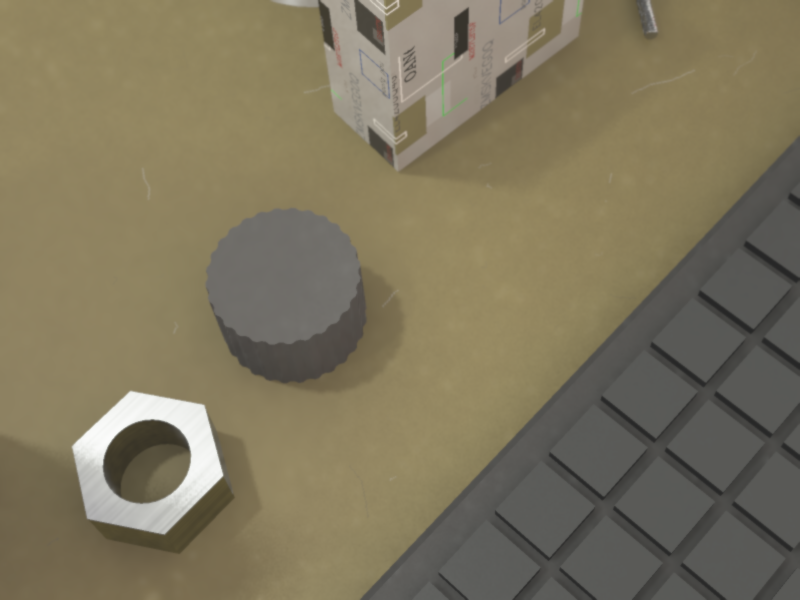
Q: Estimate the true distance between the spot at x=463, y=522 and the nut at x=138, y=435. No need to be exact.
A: About 0.08 m
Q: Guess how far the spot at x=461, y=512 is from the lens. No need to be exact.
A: About 0.27 m
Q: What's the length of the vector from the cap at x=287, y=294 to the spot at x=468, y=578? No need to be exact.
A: About 0.08 m
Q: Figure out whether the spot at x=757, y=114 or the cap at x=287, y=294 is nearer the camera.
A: The cap at x=287, y=294
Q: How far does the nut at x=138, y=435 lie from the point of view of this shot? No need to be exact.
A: About 0.29 m
